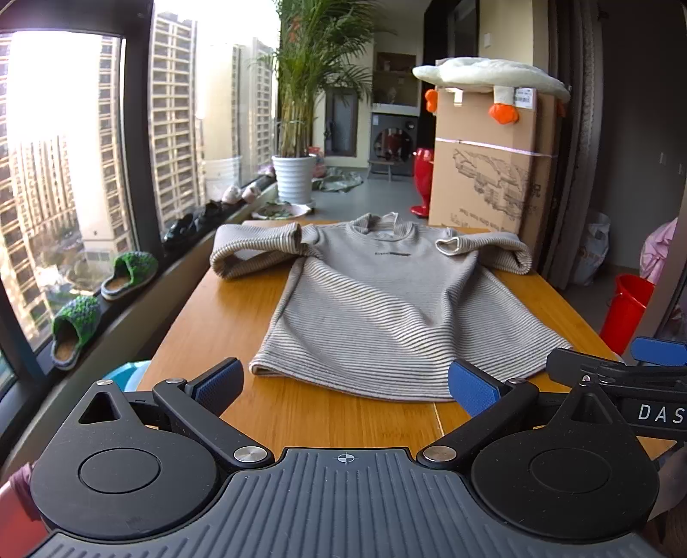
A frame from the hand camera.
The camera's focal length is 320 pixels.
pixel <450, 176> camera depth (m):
1.113
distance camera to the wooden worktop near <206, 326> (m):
0.329
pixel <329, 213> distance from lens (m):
2.372
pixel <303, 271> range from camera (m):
0.427
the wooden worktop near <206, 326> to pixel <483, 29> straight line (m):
2.082
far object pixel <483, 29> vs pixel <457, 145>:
pixel <483, 29>
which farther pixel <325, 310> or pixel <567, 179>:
pixel <567, 179>
